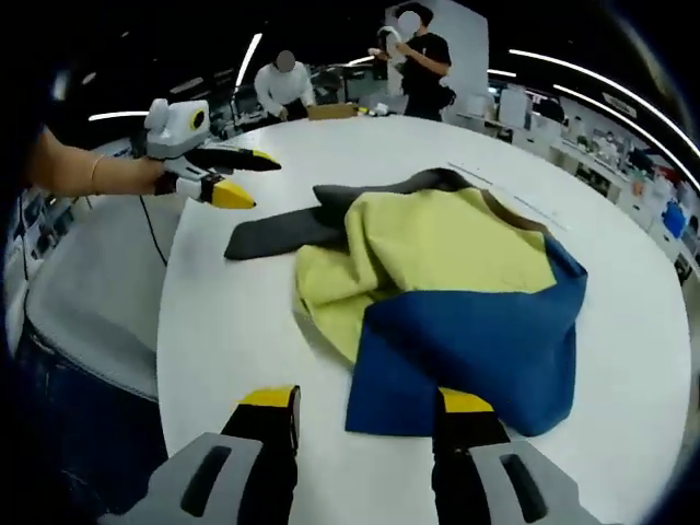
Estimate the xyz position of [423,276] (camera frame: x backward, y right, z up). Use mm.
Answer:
(-206, 58, 3)

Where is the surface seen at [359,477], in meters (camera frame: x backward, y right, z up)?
(-0.101, -0.001, -0.118)

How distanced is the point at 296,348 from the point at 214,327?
9.0cm

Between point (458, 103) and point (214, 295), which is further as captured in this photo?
point (458, 103)

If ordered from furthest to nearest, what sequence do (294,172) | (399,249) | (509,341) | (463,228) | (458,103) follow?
(458,103), (294,172), (463,228), (399,249), (509,341)

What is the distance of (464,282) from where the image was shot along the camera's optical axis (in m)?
0.196

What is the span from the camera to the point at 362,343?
16.2cm

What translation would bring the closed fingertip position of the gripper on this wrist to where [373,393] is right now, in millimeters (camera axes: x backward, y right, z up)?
(-10, -3, -19)

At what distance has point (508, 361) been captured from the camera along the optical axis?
0.419ft

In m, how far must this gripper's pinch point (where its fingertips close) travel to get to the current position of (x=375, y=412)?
0.029

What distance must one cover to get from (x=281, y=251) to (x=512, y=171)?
0.549m

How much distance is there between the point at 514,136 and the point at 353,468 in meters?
2.581

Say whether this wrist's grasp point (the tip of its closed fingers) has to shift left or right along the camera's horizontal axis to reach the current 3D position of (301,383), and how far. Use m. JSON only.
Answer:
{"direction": "left", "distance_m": 0.053}

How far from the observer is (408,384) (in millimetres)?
139

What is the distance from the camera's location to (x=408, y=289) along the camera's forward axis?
0.540 feet

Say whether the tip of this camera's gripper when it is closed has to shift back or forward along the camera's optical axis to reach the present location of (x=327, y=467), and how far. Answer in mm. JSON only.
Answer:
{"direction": "back", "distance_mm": 21}

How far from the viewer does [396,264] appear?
0.175 metres

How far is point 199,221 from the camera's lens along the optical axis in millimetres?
341

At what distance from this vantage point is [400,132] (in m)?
0.693

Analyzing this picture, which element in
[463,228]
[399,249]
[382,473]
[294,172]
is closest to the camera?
[382,473]

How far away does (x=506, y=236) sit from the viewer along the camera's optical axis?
238 mm

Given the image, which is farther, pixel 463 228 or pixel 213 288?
pixel 463 228

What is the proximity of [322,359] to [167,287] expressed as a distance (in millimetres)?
240

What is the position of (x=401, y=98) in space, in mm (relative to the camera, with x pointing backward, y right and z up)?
(-1172, 273, 1189)

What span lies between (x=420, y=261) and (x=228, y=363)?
197mm

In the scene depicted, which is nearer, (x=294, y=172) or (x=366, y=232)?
(x=366, y=232)

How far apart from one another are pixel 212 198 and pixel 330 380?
0.672 feet
